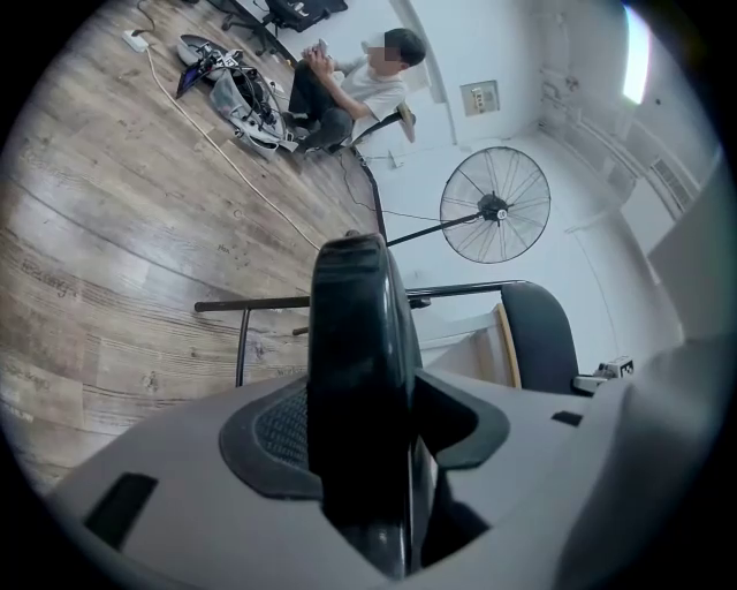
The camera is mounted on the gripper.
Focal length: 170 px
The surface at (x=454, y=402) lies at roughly 0.064 m from the camera.
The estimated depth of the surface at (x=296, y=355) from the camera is 0.626 m.
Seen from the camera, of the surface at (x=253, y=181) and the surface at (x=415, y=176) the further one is the surface at (x=415, y=176).
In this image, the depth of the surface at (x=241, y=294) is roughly 0.487 m.
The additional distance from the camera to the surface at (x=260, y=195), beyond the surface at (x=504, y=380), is 0.154 m.
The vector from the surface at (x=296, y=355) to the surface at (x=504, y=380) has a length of 0.773 m.
